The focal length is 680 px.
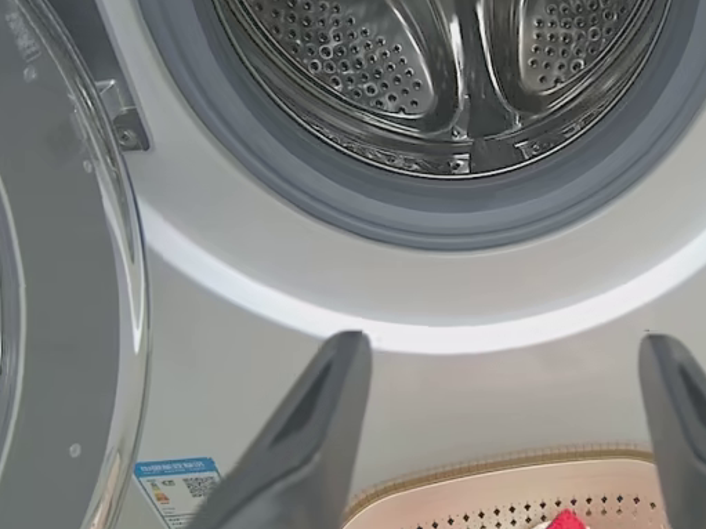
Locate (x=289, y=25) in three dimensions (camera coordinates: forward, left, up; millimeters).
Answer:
(750, 62, 249)

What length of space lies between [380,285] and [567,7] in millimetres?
391

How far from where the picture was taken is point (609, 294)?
1.441ft

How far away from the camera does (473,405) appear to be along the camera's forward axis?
48.8 centimetres

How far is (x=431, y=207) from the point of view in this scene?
43.2cm

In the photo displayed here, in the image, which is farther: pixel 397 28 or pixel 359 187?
pixel 397 28

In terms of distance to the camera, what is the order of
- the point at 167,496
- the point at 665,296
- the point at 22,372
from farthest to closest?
1. the point at 167,496
2. the point at 665,296
3. the point at 22,372

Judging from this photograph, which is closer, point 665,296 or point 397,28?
point 665,296

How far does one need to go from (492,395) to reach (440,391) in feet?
0.127

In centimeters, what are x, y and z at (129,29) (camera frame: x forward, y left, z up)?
(39.2, 11.3, 12.2)

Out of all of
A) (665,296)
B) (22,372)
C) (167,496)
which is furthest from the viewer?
(167,496)

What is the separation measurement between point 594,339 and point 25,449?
326 mm

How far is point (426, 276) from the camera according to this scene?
45.4 cm

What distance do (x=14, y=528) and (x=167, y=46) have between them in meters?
0.242

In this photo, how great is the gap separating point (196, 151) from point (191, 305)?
3.90 inches

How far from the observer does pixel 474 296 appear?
18.01 inches

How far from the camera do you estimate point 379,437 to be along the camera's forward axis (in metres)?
0.511

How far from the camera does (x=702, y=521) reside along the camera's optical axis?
0.070m

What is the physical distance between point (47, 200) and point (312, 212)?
17.7 centimetres

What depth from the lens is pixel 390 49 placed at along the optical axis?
0.738 meters

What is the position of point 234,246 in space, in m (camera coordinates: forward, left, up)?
(0.457, 0.072, 0.010)

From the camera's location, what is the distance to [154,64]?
0.400m

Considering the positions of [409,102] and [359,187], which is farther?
[409,102]
